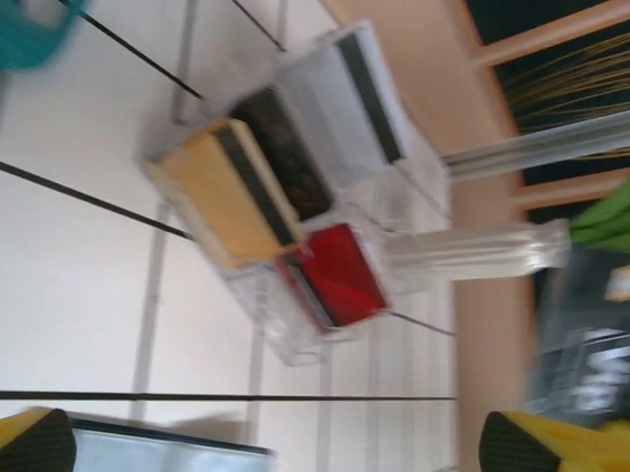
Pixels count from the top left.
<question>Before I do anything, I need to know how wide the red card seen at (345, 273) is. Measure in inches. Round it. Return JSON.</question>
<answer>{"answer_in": 2}</answer>
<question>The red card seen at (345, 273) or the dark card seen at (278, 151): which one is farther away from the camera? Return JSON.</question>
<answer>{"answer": "red card"}</answer>
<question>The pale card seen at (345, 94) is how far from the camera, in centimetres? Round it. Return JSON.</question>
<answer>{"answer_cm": 27}</answer>
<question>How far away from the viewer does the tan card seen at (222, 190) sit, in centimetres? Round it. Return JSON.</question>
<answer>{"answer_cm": 26}</answer>
